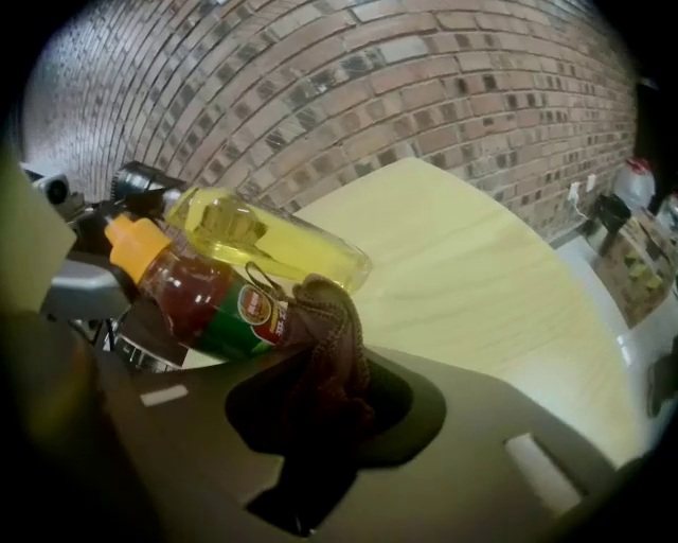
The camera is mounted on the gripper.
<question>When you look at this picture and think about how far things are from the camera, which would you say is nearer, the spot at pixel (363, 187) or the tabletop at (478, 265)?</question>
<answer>the tabletop at (478, 265)</answer>
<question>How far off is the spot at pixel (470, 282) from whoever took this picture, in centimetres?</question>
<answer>10.6 centimetres</answer>
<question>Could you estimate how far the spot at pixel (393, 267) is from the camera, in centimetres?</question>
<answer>15.7 centimetres</answer>
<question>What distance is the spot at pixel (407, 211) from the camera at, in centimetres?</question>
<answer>20.5 centimetres</answer>
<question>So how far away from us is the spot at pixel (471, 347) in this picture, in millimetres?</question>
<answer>80 millimetres</answer>
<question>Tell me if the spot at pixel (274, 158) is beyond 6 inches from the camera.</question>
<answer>yes</answer>
